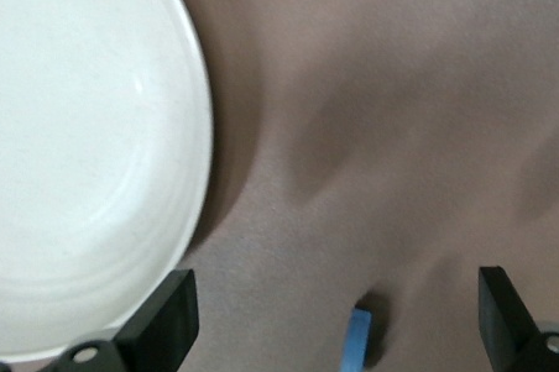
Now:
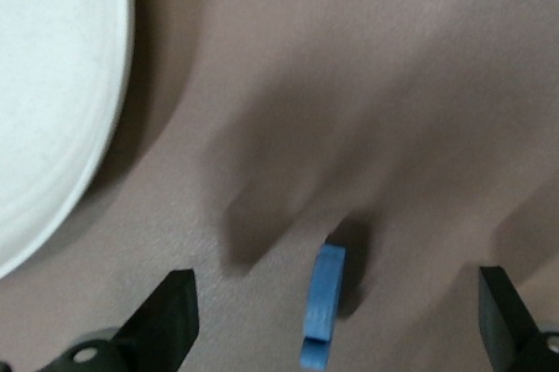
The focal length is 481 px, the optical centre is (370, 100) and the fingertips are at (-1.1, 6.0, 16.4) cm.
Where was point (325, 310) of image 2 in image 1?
[356, 366]
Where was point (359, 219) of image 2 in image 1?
[382, 289]
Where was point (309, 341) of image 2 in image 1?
out of view
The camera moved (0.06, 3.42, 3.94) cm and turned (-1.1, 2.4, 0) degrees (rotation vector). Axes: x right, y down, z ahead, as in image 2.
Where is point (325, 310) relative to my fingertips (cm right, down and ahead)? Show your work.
Match in image 1: (356, 366)
Lens distortion: small
Without the rotation = (356, 366) rotated by (1.1, -2.4, 0) degrees = (336, 355)
Disparity in y = 355 - 310 = 45 px
Pixels from centre = 355 - 100 = 255 px
Depth = (focal length · move down - pixels from centre · move ahead) / disparity = (481 · 3.42 - 255 · 3.94) / 45 = (1645.02 - 1004.7) / 45 = 640.32 / 45 = 14.2 cm
Right of the camera = (x - centre x) · depth / focal length = (325 - 370) · 14.2 / 481 = -1.3 cm
Down from the camera = (y - centre y) · depth / focal length = (310 - 100) · 14.2 / 481 = 6.2 cm
Offset = (right, down, depth) - fingertips = (-1.3, 6.2, 14.2) - (-1.1, 6.0, 16.4) = (-0.2, 0.2, -2.2) cm
Between the fingers? yes
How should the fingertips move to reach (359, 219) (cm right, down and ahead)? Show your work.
Match in image 1: (382, 289)
Lens distortion: small
Without the rotation = (382, 289) rotated by (1.1, -2.4, 0) degrees = (362, 278)
Disparity in y = 278 - 219 = 59 px
Pixels from centre = 278 - 100 = 178 px
Depth = (focal length · move down - pixels from centre · move ahead) / disparity = (481 · 3.42 - 178 · 3.94) / 59 = (1645.02 - 701.32) / 59 = 943.7 / 59 = 16.0 cm
Right of the camera = (x - centre x) · depth / focal length = (359 - 370) · 16.0 / 481 = -0.4 cm
Down from the camera = (y - centre y) · depth / focal length = (219 - 100) · 16.0 / 481 = 4.0 cm
Offset = (right, down, depth) - fingertips = (-0.4, 4.0, 16.0) - (-1.1, 6.0, 16.4) = (0.7, -2.0, -0.4) cm
Between the fingers? no
